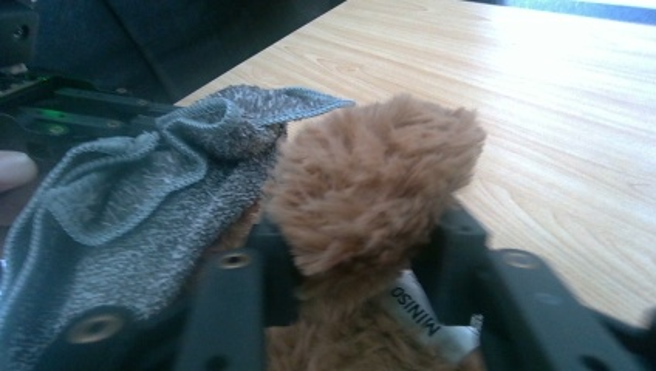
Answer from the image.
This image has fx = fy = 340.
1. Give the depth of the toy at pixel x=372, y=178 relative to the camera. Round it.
I'd say 3 inches.
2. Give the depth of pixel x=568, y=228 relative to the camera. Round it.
I'd say 8 inches.
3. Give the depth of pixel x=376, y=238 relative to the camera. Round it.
I'd say 3 inches.
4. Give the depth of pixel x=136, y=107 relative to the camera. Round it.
I'd say 7 inches.
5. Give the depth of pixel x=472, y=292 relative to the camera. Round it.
I'd say 3 inches.
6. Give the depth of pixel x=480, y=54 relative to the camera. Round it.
I'd say 14 inches.
